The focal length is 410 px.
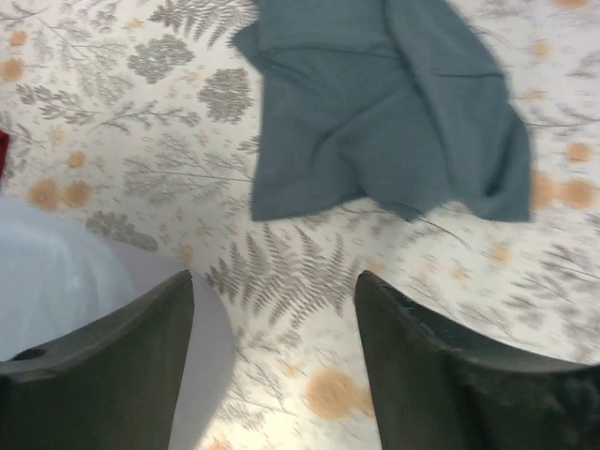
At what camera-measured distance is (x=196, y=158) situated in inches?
16.35

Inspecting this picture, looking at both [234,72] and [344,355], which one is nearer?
[344,355]

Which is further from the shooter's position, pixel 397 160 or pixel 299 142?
pixel 299 142

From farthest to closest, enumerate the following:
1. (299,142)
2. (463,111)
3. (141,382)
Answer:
(299,142)
(463,111)
(141,382)

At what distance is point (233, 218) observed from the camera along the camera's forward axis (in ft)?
1.32

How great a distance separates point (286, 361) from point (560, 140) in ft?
1.08

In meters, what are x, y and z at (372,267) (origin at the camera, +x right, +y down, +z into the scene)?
(0.068, 0.040, 0.387)

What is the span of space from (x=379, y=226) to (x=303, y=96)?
0.482 ft

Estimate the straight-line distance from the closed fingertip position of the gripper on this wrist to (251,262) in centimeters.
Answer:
25.1

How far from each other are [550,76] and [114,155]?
1.451 ft

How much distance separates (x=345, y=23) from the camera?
38.7 cm

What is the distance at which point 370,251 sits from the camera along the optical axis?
389 mm

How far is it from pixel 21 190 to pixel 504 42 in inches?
20.72

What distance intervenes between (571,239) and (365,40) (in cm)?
26.0

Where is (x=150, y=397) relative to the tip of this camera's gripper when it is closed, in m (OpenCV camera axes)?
(-0.027, 0.022, -0.053)

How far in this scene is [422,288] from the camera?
381 millimetres

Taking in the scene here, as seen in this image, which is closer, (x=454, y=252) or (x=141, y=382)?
(x=141, y=382)

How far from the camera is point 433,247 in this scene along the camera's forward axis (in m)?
0.39

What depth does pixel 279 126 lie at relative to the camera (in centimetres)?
40.6

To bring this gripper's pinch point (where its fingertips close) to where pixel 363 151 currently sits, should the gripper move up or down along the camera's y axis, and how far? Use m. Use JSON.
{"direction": "up", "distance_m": 0.086}

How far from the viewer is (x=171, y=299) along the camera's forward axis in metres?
0.12

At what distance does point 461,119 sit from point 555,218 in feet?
0.43

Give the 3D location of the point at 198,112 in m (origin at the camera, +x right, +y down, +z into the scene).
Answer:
(-0.108, -0.119, 0.422)

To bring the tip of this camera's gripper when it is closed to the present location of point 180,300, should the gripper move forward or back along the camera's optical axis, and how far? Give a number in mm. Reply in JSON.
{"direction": "back", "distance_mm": 22}

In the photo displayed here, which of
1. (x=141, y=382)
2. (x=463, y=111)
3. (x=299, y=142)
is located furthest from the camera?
(x=299, y=142)

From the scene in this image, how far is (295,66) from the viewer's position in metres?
0.40

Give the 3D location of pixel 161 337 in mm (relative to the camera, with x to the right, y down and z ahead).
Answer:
(-37, 30, 106)
